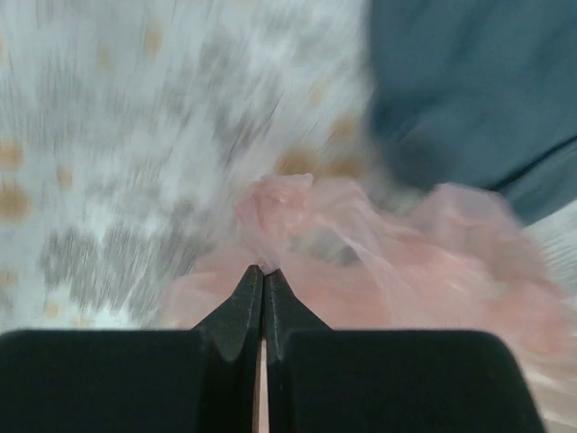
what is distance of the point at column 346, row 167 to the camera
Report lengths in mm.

approx. 351 millimetres

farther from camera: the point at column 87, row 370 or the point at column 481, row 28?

the point at column 481, row 28

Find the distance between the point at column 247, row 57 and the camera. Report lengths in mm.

approx. 319 millimetres

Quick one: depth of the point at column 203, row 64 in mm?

approx. 314 millimetres

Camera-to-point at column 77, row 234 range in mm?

approx. 321 millimetres

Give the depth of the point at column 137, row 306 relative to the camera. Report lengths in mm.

approx. 341 millimetres

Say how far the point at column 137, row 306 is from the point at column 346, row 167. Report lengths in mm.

approx. 225 millimetres

